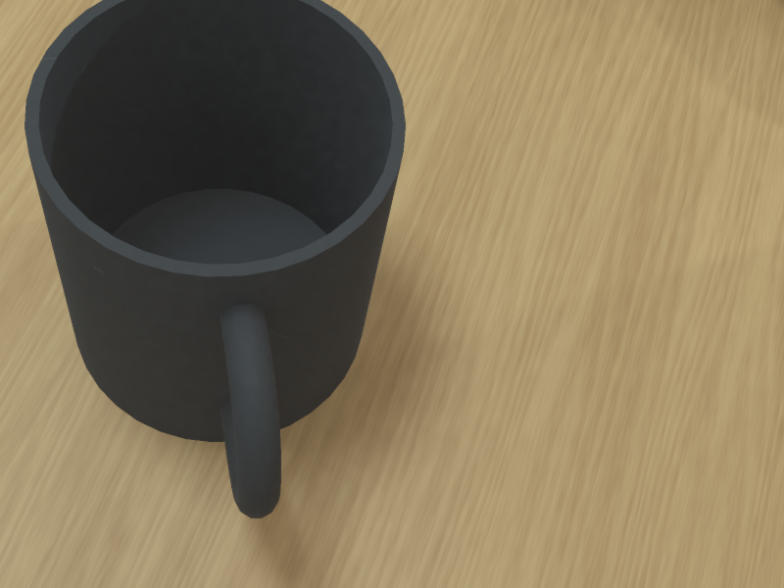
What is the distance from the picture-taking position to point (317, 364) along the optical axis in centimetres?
29.9

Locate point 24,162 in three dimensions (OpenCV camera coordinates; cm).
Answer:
(-11.3, -4.0, 35.6)

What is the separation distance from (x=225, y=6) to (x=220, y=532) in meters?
0.136

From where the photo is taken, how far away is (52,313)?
0.333 m

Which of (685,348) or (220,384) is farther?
(685,348)

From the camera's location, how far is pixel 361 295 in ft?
0.953

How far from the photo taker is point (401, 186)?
1.212 ft

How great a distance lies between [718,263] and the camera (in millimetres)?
371

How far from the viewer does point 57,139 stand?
0.907 ft

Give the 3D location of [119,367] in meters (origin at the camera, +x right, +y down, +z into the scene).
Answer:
(-0.069, 0.019, 0.295)

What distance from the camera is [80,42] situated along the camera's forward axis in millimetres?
269

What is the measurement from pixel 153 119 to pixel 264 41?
0.042 meters

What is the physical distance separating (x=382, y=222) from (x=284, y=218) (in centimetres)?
9.0

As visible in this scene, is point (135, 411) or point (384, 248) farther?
point (384, 248)

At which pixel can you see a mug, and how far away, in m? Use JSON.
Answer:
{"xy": [217, 183], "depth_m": 0.353}

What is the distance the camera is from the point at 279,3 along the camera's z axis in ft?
0.926

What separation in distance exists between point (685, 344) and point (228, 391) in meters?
0.145

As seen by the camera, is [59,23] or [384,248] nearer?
[384,248]
